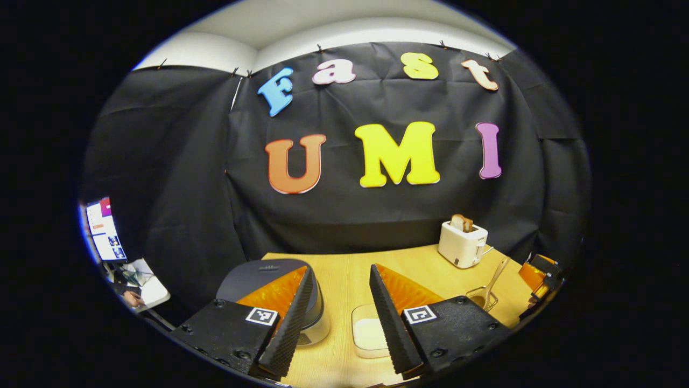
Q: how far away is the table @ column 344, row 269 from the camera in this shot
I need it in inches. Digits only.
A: 23.8
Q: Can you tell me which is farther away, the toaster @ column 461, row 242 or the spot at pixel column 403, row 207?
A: spot at pixel column 403, row 207
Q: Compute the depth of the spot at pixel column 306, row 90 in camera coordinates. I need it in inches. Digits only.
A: 27.1
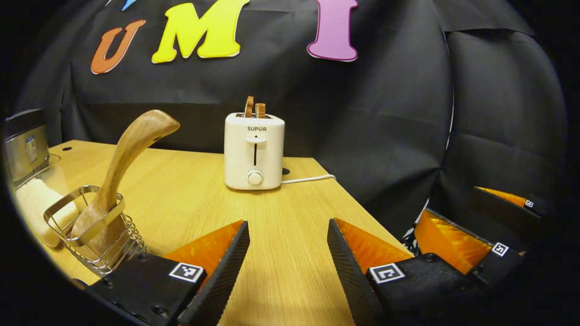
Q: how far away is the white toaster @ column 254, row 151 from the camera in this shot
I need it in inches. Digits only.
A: 13.8
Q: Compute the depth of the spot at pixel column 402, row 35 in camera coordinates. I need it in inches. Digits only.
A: 14.5
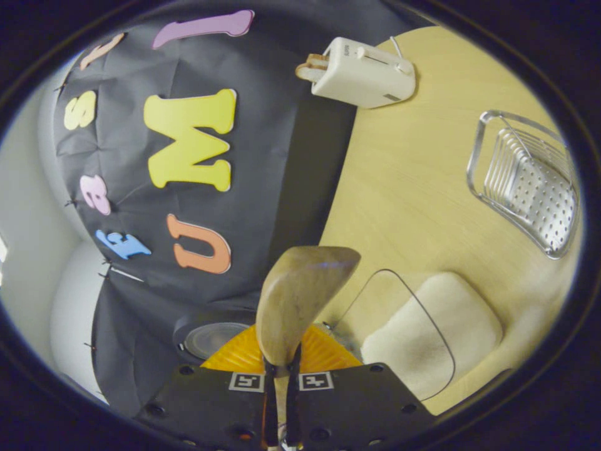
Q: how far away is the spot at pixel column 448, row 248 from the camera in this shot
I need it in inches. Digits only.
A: 9.1
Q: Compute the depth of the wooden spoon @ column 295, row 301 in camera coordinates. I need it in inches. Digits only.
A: 3.2
